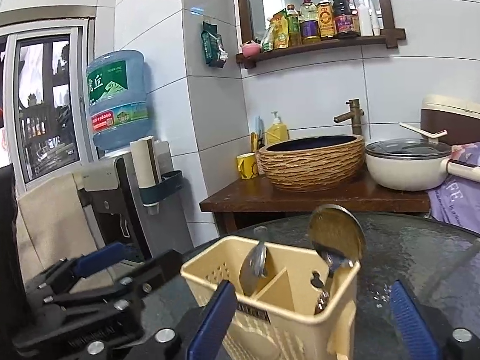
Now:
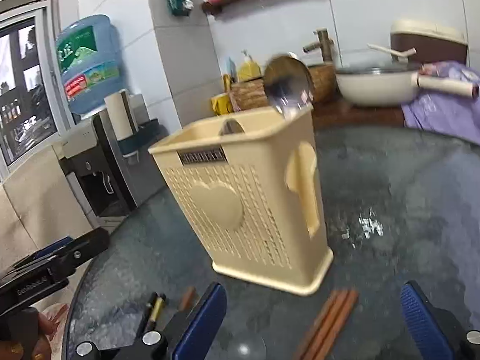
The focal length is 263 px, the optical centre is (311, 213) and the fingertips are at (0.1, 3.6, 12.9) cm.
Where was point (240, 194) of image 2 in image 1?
[280, 346]
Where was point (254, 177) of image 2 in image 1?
[296, 340]
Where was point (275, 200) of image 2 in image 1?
out of view
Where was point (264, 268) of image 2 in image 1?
out of view
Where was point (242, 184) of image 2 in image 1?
[283, 341]
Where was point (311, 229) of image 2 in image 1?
out of view
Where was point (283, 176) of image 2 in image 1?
[326, 345]
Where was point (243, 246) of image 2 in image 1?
out of view
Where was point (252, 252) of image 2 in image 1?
out of view
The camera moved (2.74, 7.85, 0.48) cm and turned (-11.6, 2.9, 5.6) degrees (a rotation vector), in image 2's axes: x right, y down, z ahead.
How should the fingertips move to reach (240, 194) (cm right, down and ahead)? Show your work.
Same point in image 1: (280, 346)
Lens distortion: too large to triangulate
Estimated depth ~ 18.9 cm
Right of the camera = (x - centre x) * depth / focal length = (240 - 311) * 18.9 / 263 = -5.1 cm
Down from the camera = (y - centre y) * depth / focal length = (194 - 213) * 18.9 / 263 = -1.4 cm
Offset = (right, down, depth) - fingertips = (-5.1, -1.4, 18.9) - (0.1, 3.6, 12.9) = (-5.2, -5.0, 6.0) cm
Would the fingertips close on that exact spot? no
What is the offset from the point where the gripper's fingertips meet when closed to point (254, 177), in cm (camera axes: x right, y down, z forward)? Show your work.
Same point in image 1: (296, 340)
Lens distortion: too large to triangulate
Estimated depth ~ 17.2 cm
Right of the camera ~ -3.9 cm
Down from the camera ~ -2.4 cm
Offset = (right, down, depth) - fingertips = (-3.9, -2.4, 17.2) - (0.1, 3.6, 12.9) = (-4.0, -6.0, 4.3) cm
Would the fingertips close on that exact spot? no
